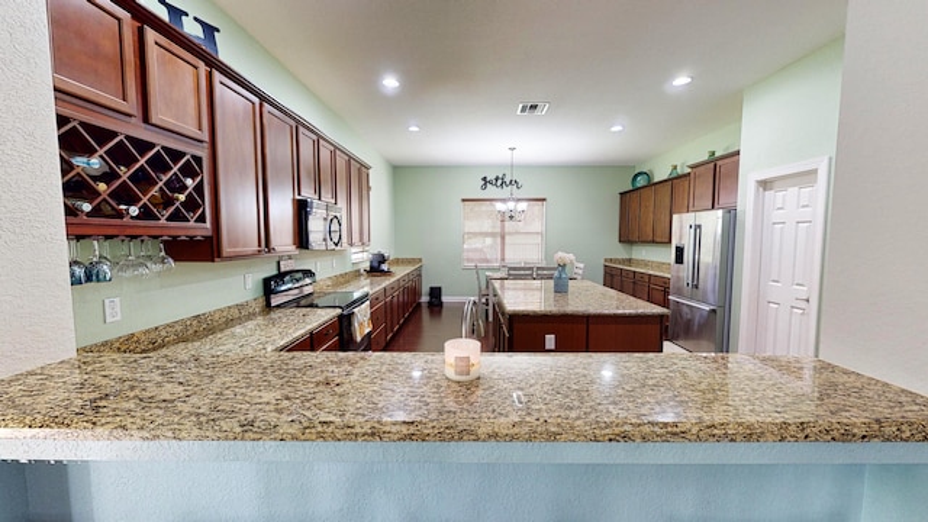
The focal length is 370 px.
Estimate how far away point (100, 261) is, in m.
1.520
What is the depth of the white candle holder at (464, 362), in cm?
84.9
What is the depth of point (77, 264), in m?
1.442
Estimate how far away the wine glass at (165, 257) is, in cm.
181.5
